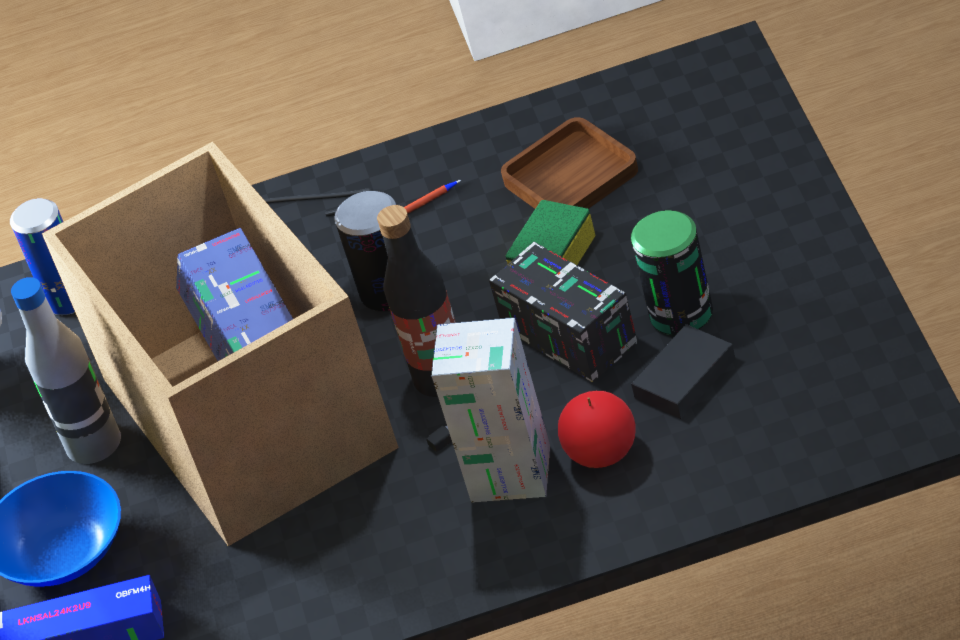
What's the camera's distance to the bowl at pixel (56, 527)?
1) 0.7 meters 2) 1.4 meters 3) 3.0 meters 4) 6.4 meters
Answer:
3
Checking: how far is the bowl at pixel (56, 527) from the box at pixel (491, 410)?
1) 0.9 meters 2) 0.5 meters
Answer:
2
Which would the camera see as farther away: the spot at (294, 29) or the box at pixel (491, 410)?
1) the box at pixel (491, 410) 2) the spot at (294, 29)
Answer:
2
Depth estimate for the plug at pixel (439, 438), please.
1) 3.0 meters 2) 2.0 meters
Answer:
1
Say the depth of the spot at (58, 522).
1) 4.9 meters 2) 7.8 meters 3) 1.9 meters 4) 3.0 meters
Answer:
4
